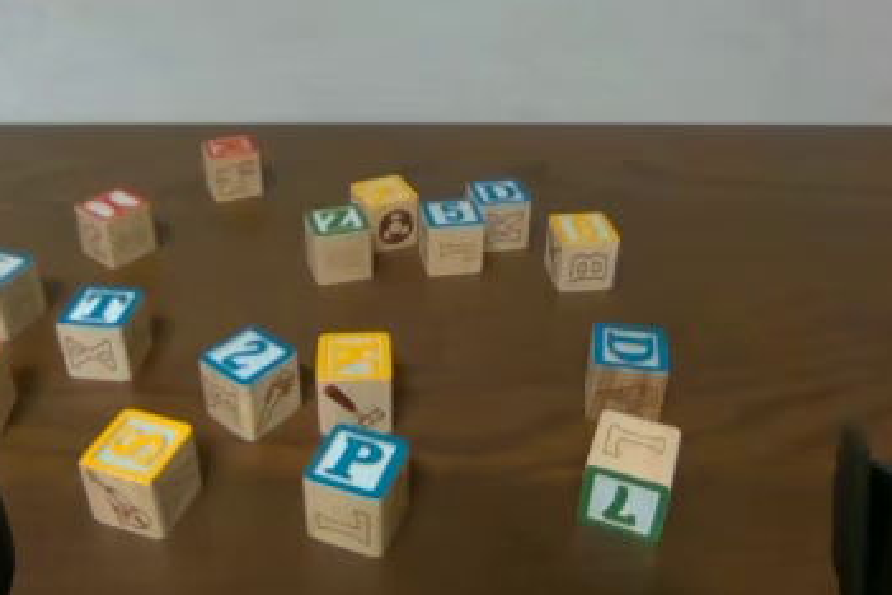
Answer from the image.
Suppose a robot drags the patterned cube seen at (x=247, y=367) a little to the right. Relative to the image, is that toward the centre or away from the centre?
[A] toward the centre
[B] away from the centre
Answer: [A]
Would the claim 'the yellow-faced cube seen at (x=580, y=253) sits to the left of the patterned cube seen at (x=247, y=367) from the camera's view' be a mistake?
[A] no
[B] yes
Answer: [B]
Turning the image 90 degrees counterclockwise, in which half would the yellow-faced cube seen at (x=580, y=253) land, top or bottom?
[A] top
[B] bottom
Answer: [A]
